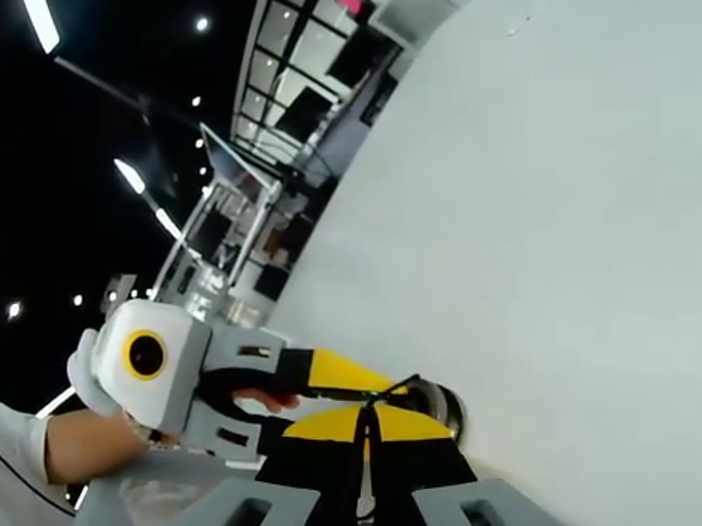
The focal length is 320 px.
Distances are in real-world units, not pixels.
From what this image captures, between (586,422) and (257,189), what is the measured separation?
827mm

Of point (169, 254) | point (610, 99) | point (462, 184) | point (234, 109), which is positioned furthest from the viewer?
point (169, 254)

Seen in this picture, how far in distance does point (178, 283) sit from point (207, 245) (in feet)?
7.190

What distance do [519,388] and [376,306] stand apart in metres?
0.154

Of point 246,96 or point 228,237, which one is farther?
point 246,96

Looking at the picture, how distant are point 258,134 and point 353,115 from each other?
3.706 metres

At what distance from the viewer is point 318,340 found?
327 millimetres

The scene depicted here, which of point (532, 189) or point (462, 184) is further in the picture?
point (462, 184)

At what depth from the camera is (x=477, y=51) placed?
0.362 metres

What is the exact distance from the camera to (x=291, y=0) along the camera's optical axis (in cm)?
248.7

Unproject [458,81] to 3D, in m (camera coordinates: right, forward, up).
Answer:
(0.147, 0.367, 0.252)

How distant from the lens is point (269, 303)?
12.345 feet

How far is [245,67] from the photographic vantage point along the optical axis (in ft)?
11.575

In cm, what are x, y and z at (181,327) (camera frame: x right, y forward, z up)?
(-9.5, 15.5, -3.6)

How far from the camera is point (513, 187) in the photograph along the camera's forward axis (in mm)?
175

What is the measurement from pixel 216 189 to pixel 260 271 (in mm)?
2387

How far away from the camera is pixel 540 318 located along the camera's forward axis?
11.9 centimetres

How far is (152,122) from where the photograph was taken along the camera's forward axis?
0.486 meters

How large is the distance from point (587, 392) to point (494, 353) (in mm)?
53

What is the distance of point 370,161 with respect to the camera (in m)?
0.546

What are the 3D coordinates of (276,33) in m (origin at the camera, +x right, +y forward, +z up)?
(-0.934, 2.978, 2.736)

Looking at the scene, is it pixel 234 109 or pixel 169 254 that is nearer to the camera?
pixel 234 109

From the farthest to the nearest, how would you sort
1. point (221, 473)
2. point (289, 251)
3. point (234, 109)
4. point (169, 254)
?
point (169, 254) > point (234, 109) > point (289, 251) > point (221, 473)
